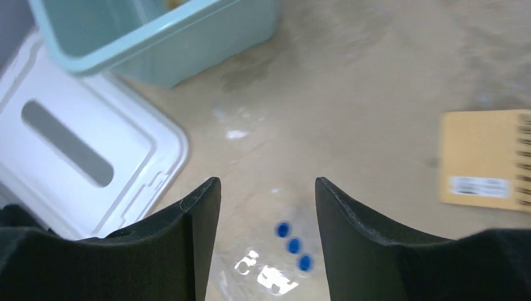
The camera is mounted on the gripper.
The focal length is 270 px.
Which side of centre would the teal bin at column 153, row 43 appear on in a copy of this photo wrongly mirrored left-to-right twice, left or right? left
After turning the printed photo 180 degrees, which side of the tan spiral notebook at column 485, row 137 is the lid at column 94, row 150 on, right or left? right
Reading the image from right to left, which do you come to first, the lid at column 94, row 150 or the tan spiral notebook at column 485, row 137? the tan spiral notebook
